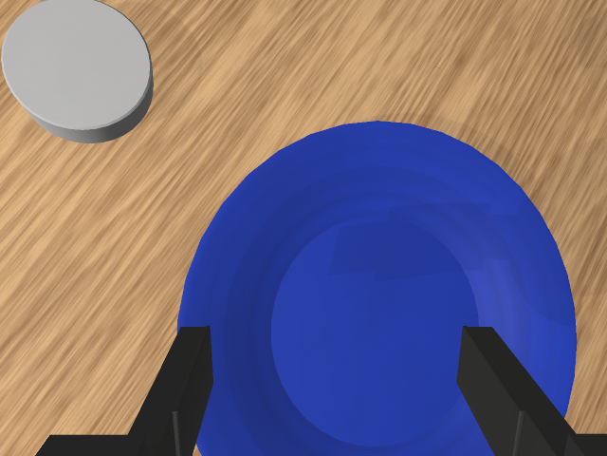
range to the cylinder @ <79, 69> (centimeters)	17.8
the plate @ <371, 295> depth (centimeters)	21.8
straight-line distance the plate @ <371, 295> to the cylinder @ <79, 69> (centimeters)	15.1
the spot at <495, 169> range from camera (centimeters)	22.1
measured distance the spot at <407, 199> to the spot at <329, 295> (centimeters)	5.8
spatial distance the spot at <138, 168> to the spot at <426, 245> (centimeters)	13.5
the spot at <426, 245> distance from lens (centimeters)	22.8
